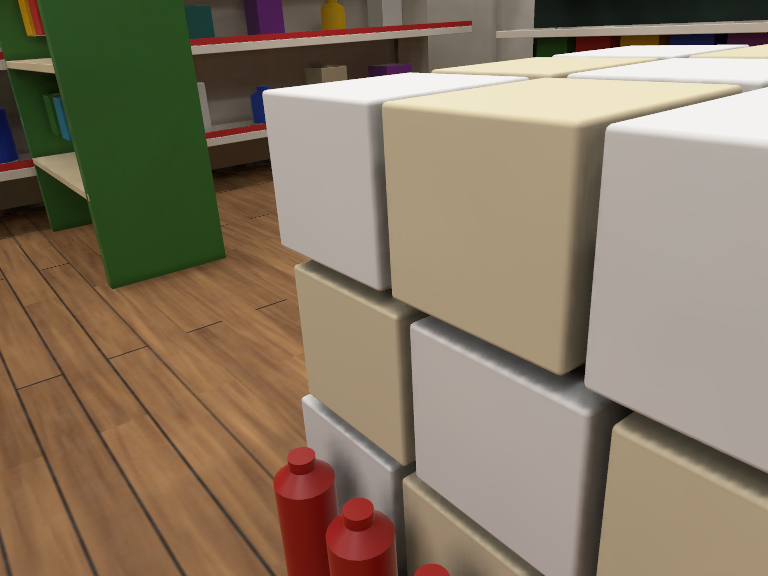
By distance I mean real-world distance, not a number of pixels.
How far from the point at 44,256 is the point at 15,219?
803mm

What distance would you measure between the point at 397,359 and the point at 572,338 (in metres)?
0.26

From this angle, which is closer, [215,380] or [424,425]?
[424,425]

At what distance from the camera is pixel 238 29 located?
3.83m

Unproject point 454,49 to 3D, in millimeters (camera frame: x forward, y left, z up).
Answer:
(5097, -580, 1962)

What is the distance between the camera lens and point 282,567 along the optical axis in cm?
108.2

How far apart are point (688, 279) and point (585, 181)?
0.11 metres

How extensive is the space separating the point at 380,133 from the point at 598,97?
0.22 m

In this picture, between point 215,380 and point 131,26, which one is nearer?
point 215,380

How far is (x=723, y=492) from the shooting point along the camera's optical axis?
445mm

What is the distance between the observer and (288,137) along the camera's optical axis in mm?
798

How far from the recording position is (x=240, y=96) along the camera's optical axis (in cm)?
396.0

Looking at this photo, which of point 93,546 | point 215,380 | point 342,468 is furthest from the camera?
point 215,380

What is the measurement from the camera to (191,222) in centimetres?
243.7

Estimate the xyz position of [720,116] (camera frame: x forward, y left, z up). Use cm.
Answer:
(43.7, -23.7, 12.1)

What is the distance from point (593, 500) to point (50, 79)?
310.3cm

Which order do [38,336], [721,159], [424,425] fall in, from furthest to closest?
[38,336] → [424,425] → [721,159]

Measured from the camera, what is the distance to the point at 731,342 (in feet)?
1.34

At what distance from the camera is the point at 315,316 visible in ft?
2.90

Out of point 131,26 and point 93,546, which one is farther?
point 131,26

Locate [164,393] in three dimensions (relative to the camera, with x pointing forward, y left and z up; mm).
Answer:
(1627, 577, -277)

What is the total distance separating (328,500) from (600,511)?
1.377 feet

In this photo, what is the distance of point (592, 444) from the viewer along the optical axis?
544 millimetres
